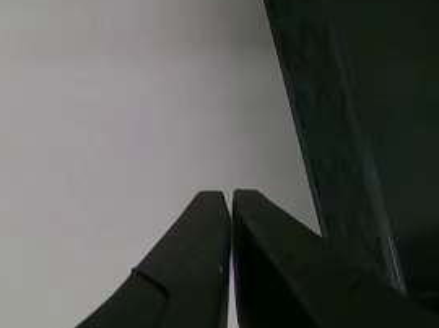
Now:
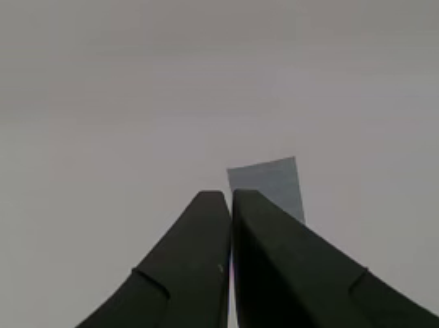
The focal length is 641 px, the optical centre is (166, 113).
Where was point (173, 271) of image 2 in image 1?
on the gripper
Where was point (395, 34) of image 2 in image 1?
out of view
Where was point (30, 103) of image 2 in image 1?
out of view
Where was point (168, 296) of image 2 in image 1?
on the gripper
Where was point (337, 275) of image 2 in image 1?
on the gripper
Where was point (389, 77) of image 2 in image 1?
out of view
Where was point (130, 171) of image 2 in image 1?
out of view
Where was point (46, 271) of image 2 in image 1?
out of view
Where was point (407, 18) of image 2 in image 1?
out of view
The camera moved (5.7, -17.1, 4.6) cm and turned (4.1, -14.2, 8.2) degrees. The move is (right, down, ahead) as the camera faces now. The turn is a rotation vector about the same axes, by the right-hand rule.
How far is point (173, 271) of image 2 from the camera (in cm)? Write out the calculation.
In image 1: it moves with the camera, so can't triangulate
Depth by eye ≈ 7.3 cm
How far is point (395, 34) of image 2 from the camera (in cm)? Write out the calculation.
In image 1: out of view, so can't triangulate
Depth by eye ≈ 21.5 cm
